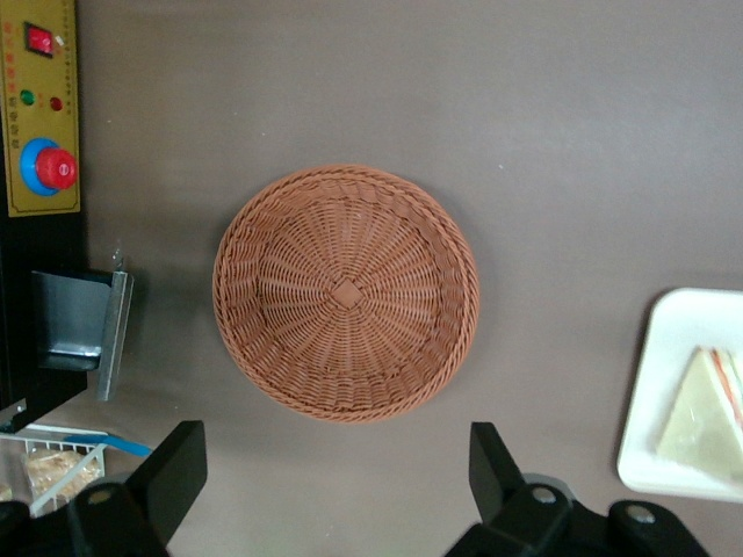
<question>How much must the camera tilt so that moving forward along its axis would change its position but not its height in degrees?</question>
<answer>75 deg</answer>
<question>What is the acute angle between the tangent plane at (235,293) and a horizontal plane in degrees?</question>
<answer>57 deg</answer>
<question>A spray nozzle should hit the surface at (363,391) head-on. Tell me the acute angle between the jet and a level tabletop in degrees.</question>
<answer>43 deg</answer>
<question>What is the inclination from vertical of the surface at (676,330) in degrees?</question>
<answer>89 deg</answer>
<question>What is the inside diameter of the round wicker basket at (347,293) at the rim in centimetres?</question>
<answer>27.3 cm</answer>
